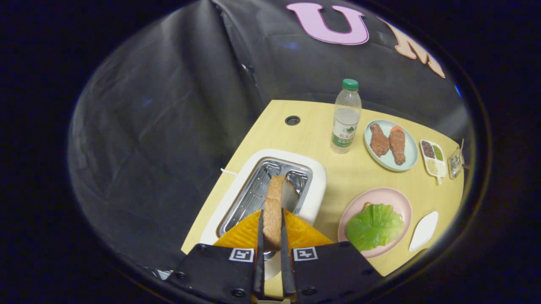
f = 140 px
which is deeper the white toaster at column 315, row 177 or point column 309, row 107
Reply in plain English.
Point column 309, row 107 is deeper.
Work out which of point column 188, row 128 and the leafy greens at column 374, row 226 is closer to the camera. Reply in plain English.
The leafy greens at column 374, row 226 is nearer.
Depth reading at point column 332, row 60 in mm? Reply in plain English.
398 mm, roughly.
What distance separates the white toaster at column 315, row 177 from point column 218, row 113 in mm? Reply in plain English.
Roughly 544 mm.
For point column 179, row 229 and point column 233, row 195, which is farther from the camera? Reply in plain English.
That's point column 179, row 229.
